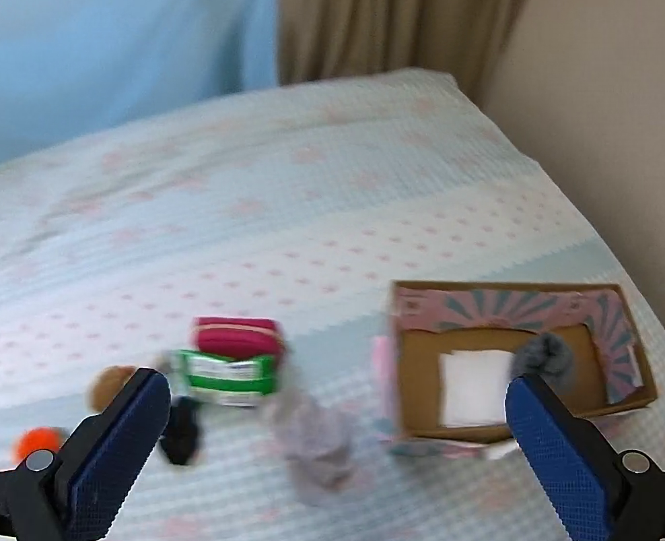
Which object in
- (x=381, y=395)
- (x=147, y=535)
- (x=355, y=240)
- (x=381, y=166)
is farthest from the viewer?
(x=381, y=166)

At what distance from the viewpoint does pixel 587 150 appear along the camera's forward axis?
0.740 m

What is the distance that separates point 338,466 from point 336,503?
4.5 centimetres

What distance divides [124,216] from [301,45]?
493mm

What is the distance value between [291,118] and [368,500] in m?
0.658

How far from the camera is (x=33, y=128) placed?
0.806m

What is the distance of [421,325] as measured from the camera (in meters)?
0.511

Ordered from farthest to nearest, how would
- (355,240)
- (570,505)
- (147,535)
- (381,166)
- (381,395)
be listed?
(381,166)
(355,240)
(381,395)
(147,535)
(570,505)

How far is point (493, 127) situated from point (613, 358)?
0.569 metres

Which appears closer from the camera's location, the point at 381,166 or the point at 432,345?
the point at 432,345

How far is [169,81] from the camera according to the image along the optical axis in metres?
0.895

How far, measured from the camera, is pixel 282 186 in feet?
2.257

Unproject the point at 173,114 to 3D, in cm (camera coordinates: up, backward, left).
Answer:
(30.7, -74.1, 31.5)

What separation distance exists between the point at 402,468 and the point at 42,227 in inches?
27.02

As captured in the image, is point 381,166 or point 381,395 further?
point 381,166

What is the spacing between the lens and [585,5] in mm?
602

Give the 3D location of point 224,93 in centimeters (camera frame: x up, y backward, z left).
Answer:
(45.3, -97.8, 28.0)

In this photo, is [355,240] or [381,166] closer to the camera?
[355,240]

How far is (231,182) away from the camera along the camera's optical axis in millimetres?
685

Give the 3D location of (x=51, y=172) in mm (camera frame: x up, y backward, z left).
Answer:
(189, -661, 550)

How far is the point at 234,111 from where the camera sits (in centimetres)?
75.2

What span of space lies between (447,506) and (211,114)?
76.2 cm

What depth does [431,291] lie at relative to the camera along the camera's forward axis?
0.471m
